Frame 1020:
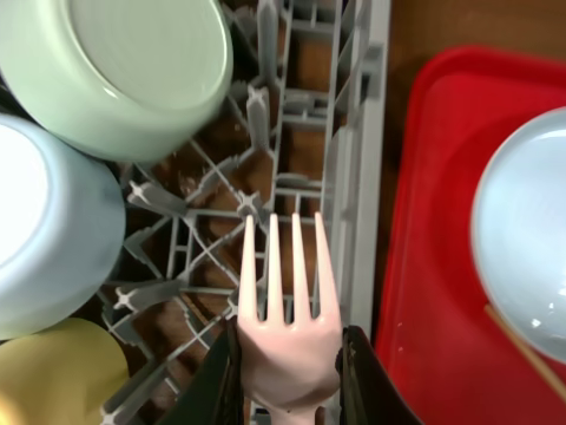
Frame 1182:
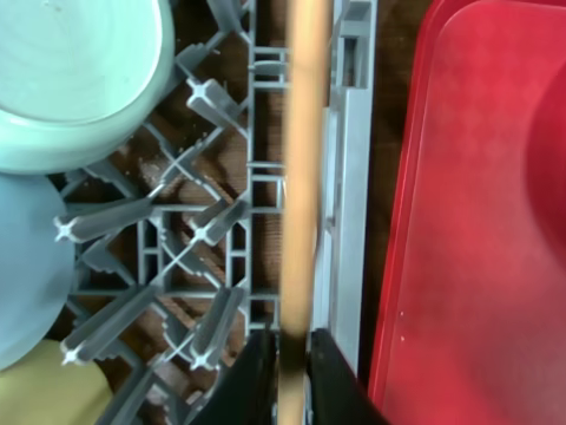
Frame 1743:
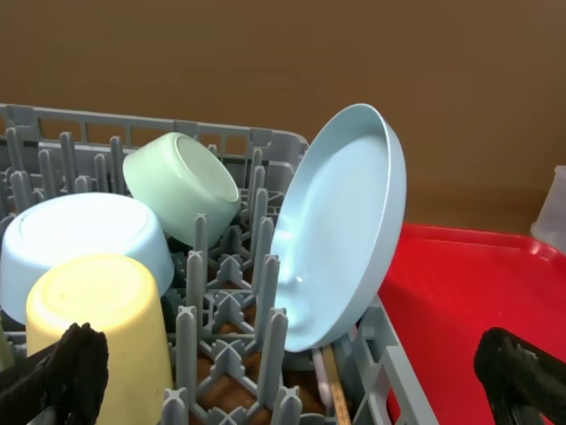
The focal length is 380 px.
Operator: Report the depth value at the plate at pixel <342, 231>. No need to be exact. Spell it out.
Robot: twenty-nine centimetres
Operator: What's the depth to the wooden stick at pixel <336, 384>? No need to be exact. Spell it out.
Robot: twenty-four centimetres
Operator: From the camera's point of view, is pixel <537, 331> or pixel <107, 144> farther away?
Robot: pixel <107, 144>
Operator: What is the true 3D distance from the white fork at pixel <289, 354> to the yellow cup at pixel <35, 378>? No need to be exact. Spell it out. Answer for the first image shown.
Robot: fourteen centimetres
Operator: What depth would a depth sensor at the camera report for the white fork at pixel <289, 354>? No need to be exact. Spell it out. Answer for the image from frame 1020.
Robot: nine centimetres
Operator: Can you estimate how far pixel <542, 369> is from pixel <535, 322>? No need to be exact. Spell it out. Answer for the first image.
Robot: four centimetres
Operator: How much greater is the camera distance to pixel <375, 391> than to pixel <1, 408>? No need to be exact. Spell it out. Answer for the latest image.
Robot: fifteen centimetres
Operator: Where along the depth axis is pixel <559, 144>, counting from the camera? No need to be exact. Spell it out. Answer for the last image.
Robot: sixty-eight centimetres
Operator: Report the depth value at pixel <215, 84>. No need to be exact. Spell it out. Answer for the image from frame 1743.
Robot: fifty-seven centimetres
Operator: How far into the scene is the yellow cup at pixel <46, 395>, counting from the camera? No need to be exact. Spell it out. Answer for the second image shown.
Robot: eighteen centimetres
